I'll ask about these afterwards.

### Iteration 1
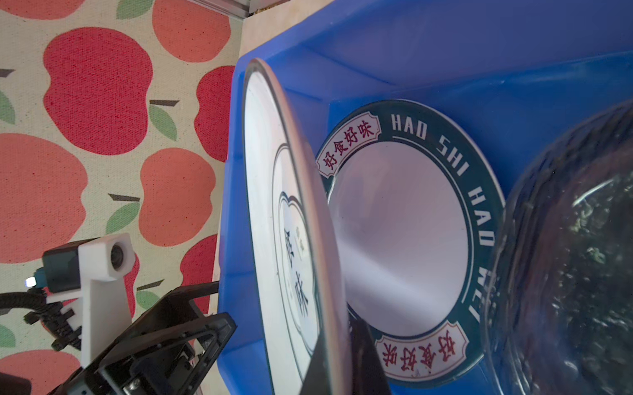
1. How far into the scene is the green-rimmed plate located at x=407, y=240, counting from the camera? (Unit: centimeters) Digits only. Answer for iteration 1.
18.8

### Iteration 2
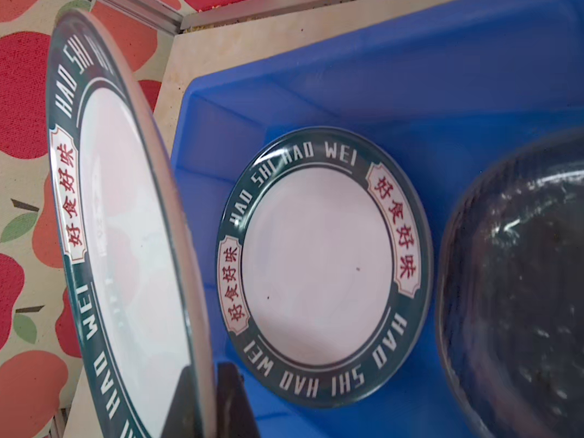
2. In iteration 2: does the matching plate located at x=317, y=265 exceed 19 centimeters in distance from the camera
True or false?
True
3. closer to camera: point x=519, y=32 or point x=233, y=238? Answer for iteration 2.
point x=519, y=32
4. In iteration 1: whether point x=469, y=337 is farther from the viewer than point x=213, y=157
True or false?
False
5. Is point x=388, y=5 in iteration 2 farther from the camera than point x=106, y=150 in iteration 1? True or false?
False
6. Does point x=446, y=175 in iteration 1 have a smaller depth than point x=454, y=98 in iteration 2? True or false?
True
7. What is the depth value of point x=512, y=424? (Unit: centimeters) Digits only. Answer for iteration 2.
20.0
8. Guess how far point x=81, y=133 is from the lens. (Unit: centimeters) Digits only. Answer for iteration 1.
48.2
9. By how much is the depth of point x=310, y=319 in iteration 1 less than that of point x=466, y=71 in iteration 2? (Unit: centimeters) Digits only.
6.8
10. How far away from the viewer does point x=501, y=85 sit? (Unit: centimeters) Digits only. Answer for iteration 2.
20.5
